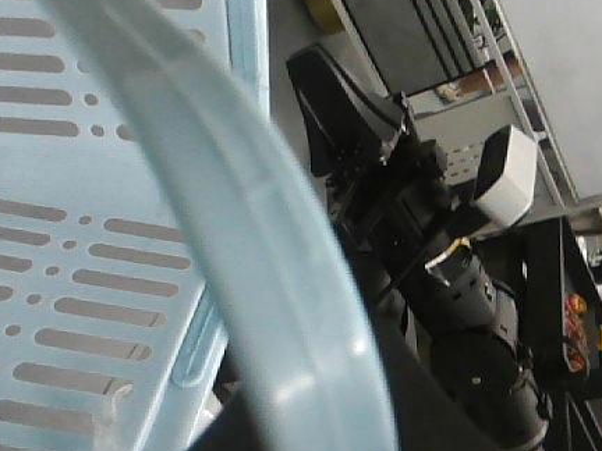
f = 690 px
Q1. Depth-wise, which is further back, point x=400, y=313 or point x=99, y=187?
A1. point x=400, y=313

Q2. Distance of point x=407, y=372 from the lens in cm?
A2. 9.7

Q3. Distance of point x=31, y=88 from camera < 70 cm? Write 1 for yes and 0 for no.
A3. 1

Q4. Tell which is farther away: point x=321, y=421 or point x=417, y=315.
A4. point x=417, y=315

